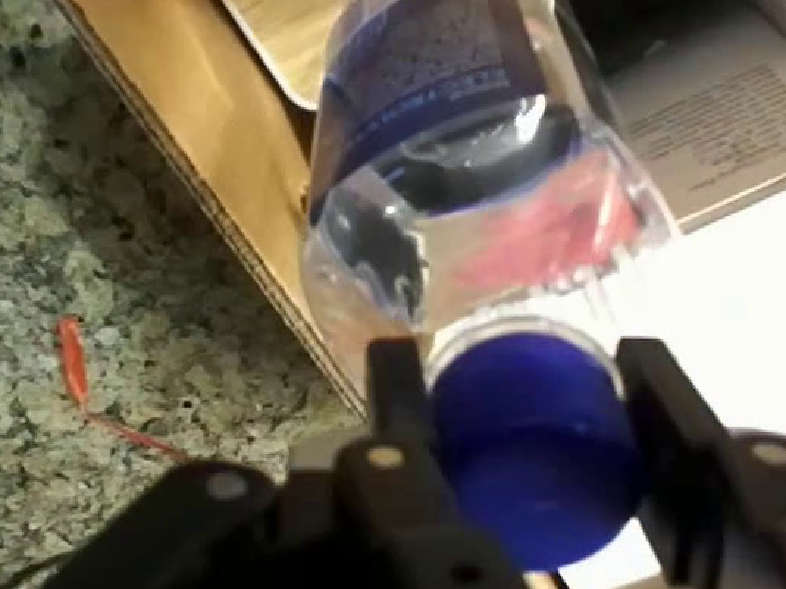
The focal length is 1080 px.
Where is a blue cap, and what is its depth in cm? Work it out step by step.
Location: (535, 438)
Edge pixels: (496, 336), (576, 560)
Span in the image = sqrt((576 - 496)^2 + (560 - 336)^2) = 238 px
True span ≈ 3.4 cm
Depth = focal length * true span / span in the image = 1080 * 3.4 / 238 = 15.4 cm
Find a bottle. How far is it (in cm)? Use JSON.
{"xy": [489, 215], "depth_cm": 17.9}
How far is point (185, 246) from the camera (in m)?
0.43
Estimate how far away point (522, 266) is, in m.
0.18
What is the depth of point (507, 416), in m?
0.15
